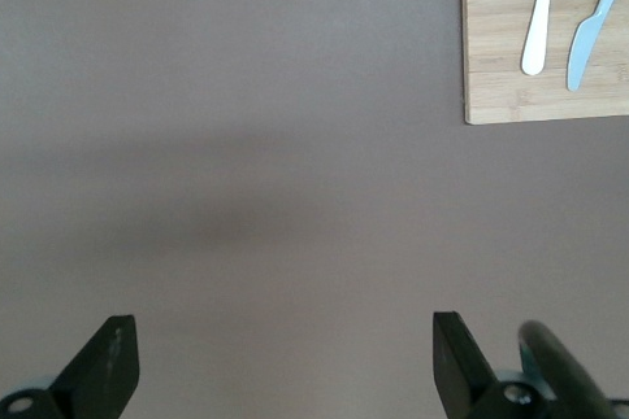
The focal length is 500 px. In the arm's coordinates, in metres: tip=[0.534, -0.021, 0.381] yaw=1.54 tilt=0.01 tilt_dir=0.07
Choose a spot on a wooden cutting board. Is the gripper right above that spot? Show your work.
Wooden cutting board: pixel (497, 84)
Spot straight below the gripper: (303, 147)
Offset right in the picture ≈ 0.203 m
Offset up in the picture ≈ 0.065 m
Picture right, in the arm's axes = (cos(yaw), sin(yaw)) = (cos(1.54), sin(1.54)) = (0.031, 1.000)
Picture up, in the arm's axes = (-sin(yaw), cos(yaw)) = (-1.000, 0.031)
Move = offset right * picture right + offset up * picture up = 0.203 * (0.031, 1.000) + 0.065 * (-1.000, 0.031) = (-0.059, 0.205) m
New position = tip + move = (0.534, -0.021) + (-0.059, 0.205) = (0.475, 0.184) m
Distance to move = sqrt((-0.059)^2 + 0.205^2) = 0.213 m
Lined up (within 0.02 m)? 0.213 >= 0.02, so no
